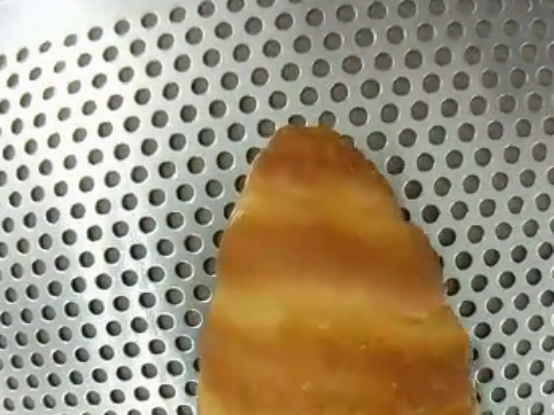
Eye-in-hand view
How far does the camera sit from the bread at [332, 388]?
About 10.0 centimetres.
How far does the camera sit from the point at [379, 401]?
About 10.0 centimetres.
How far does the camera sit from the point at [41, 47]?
About 16.1 centimetres.
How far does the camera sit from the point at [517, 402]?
About 15.5 centimetres.
